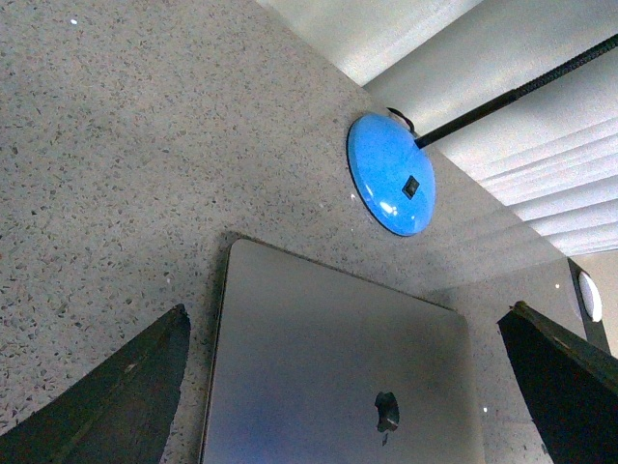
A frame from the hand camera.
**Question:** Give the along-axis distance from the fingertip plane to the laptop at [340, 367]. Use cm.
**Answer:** About 11.6 centimetres.

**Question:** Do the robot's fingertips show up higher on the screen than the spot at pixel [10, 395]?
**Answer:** Yes.

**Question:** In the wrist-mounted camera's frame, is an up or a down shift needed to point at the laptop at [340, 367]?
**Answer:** Down, as the camera sees it.

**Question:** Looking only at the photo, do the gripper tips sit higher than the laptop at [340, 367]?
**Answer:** Yes.

